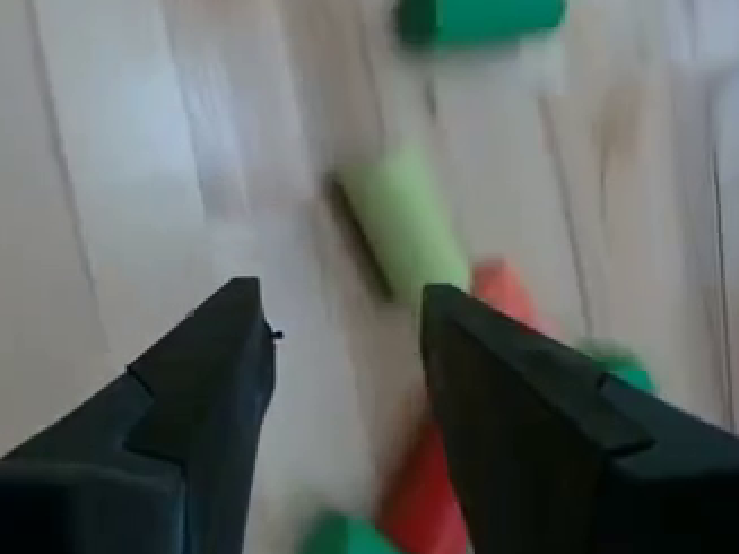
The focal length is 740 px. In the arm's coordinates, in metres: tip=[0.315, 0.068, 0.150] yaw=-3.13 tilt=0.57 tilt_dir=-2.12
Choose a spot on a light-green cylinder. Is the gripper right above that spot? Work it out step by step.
Light-green cylinder: pixel (403, 222)
Where the gripper would land: (163, 285)
Error right in the image ≈ 0.081 m
Error up in the image ≈ 0.023 m
Image right, in the arm's axes = (cos(yaw), sin(yaw)) = (cos(-3.13), sin(-3.13)) = (-1.000, -0.012)
Image up, in the arm's axes = (-sin(yaw), cos(yaw)) = (0.012, -1.000)
Move = error right × image right + error up × image up = 0.081 × (-1.000, -0.012) + 0.023 × (0.012, -1.000) = (-0.081, -0.024) m
Goal = tip + move = (0.315, 0.068) + (-0.081, -0.024) = (0.234, 0.044) m
Length of the move = √((-0.081)² + (-0.024)²) = 0.084 m
Lined up (within 0.02 m)? 0.084 ≥ 0.02, so no
